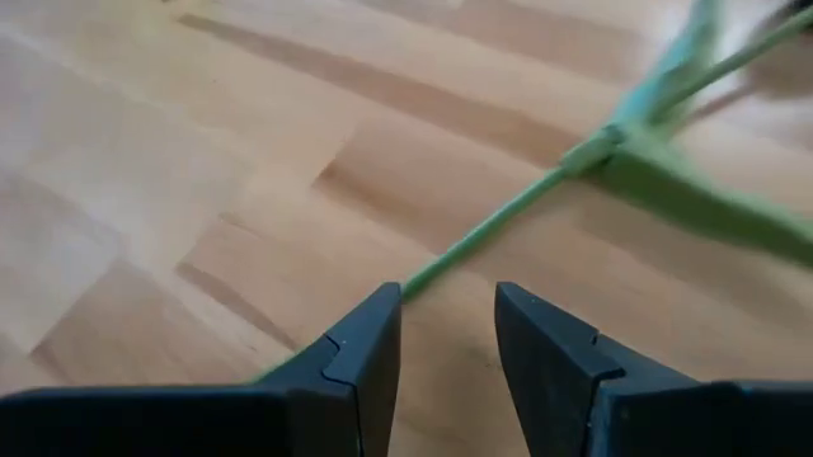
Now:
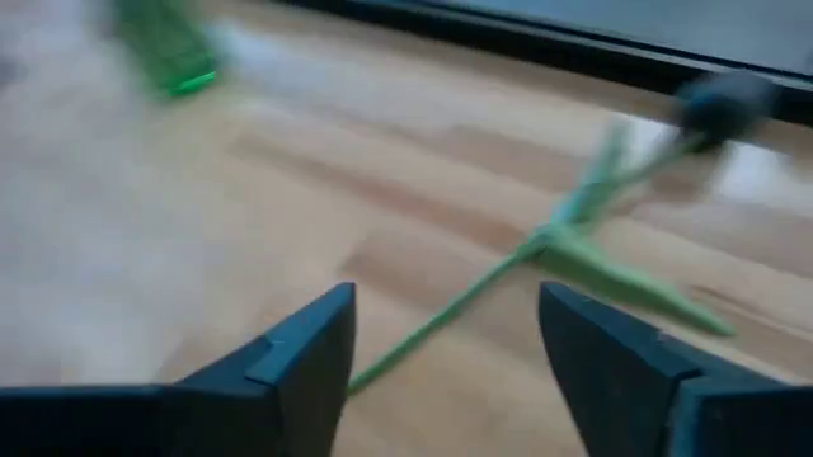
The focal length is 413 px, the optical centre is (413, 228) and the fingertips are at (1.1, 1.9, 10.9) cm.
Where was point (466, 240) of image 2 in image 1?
[496, 146]
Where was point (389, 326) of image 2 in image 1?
[387, 258]
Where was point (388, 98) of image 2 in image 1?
out of view
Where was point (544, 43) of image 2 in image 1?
out of view
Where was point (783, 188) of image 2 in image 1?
out of view
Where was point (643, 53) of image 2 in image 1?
out of view
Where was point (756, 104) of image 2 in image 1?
out of view
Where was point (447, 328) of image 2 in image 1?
[469, 264]
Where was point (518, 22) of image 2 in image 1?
out of view
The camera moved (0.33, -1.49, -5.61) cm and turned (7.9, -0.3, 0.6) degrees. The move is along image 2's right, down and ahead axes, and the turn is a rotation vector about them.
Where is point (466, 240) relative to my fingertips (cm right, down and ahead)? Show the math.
In image 1: (496, 146)
Lens distortion: small
Without the rotation = (496, 146) rotated by (-7.9, 0.3, -0.6) degrees = (496, 203)
Parallax in y = 203 - 240 = -37 px
Pixels from centre = 203 - 228 = -25 px
Depth = (focal length · move down - pixels from centre · move ahead) / parallax = (413 · (-1.49) - (-25) · (-5.61)) / (-37) = (-615.37 - 140.25) / (-37) = -755.62 / (-37) = 20.4 cm
Right of the camera = (x - centre x) · depth / focal length = (466 - 413) · 20.4 / 413 = 2.6 cm
Down from the camera = (y - centre y) · depth / focal length = (240 - 228) · 20.4 / 413 = 0.6 cm
Offset = (right, down, depth) - fingertips = (2.6, 0.6, 20.4) - (1.1, 1.9, 10.9) = (1.5, -1.3, 9.5) cm
Between the fingers? no
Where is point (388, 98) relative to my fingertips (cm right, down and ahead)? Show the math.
In image 1: out of view, so can't triangulate
Estimated depth ≈ 27.2 cm
Right of the camera = (x - centre x) · depth / focal length = (388 - 413) · 27.2 / 413 = -1.6 cm
Down from the camera = (y - centre y) · depth / focal length = (98 - 228) · 27.2 / 413 = -8.6 cm
Offset = (right, down, depth) - fingertips = (-1.6, -8.6, 27.2) - (1.1, 1.9, 10.9) = (-2.7, -10.5, 16.3) cm
Between the fingers? no
